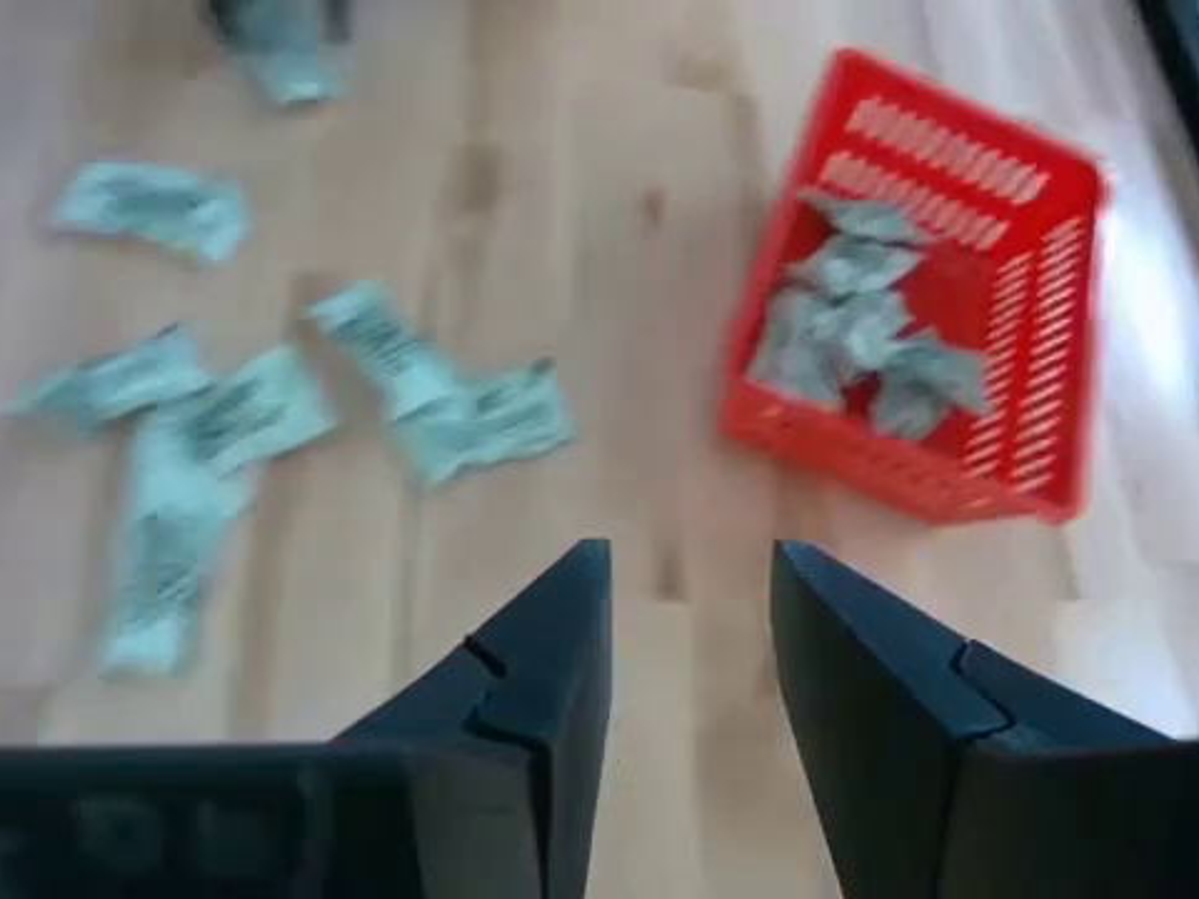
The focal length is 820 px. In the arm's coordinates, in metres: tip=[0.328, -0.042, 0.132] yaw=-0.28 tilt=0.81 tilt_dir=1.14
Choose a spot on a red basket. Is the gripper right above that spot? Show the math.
Red basket: pixel (935, 298)
Spot straight below the gripper: (589, 715)
Error right in the image ≈ 0.134 m
Error up in the image ≈ 0.160 m
Image right, in the arm's axes = (cos(yaw), sin(yaw)) = (cos(-0.28), sin(-0.28)) = (0.961, -0.276)
Image up, in the arm's axes = (-sin(yaw), cos(yaw)) = (0.276, 0.961)
Move = error right × image right + error up × image up = 0.134 × (0.961, -0.276) + 0.160 × (0.276, 0.961) = (0.173, 0.117) m
New position = tip + move = (0.328, -0.042) + (0.173, 0.117) = (0.501, 0.075) m
Length of the move = √(0.173² + 0.117²) = 0.209 m
Lined up (within 0.02 m)? 0.209 ≥ 0.02, so no
